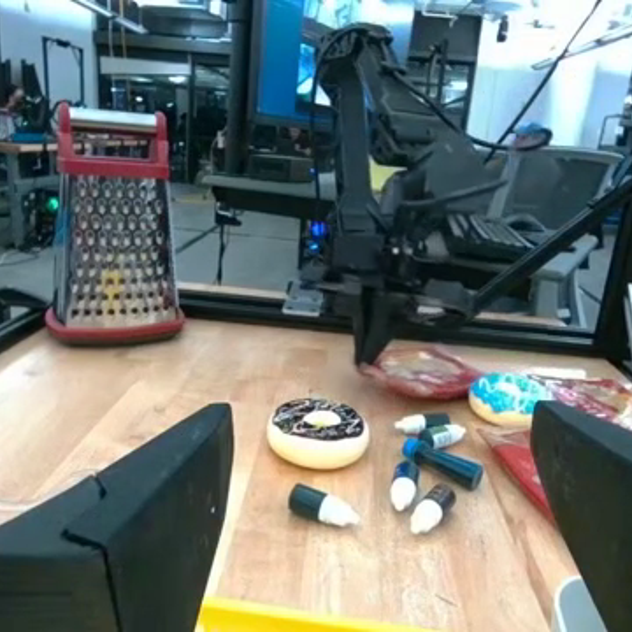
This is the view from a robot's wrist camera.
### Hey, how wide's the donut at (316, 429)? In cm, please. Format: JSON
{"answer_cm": 7.9}

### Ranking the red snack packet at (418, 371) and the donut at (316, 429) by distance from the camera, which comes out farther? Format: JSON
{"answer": "red snack packet"}

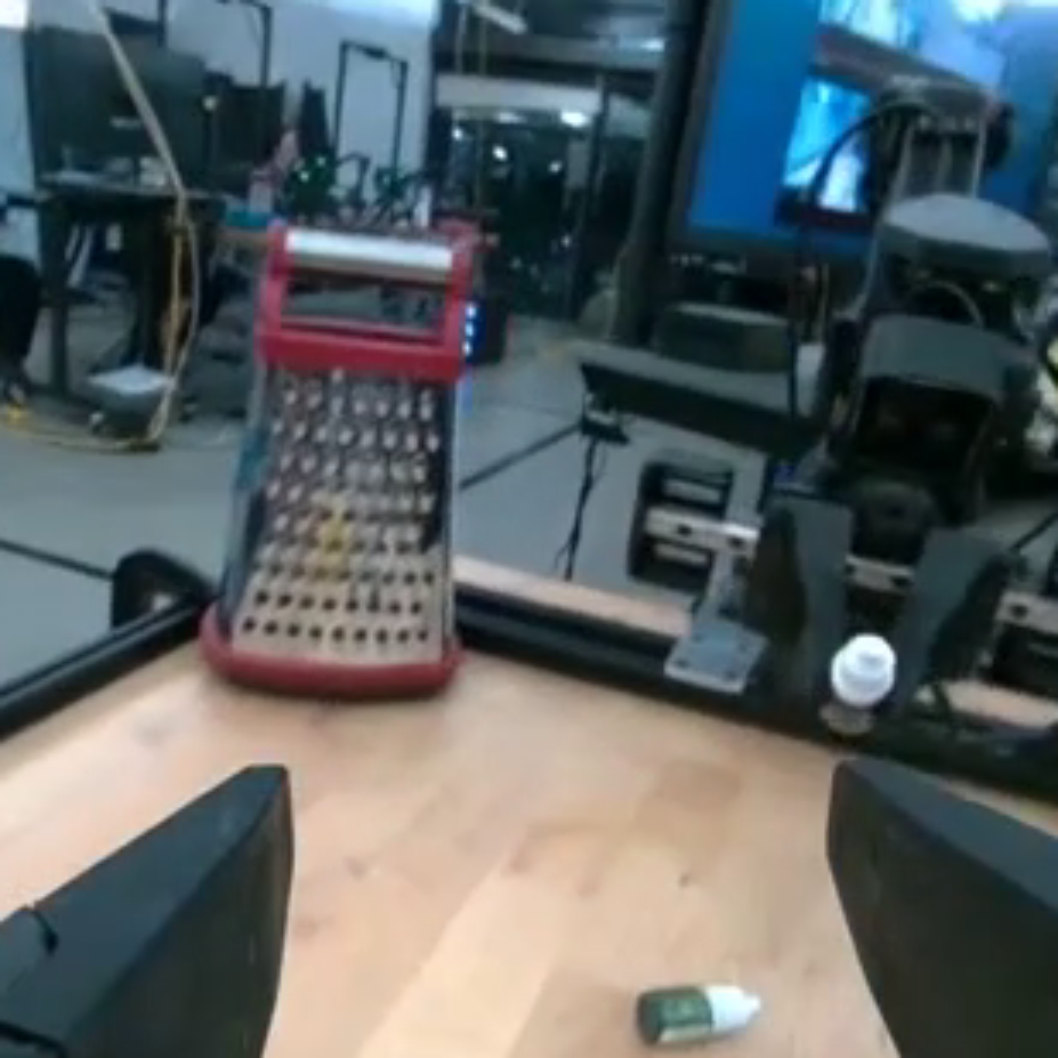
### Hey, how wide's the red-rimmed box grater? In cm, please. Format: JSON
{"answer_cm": 11.7}

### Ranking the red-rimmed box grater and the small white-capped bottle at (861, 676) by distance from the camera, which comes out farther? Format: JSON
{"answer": "red-rimmed box grater"}

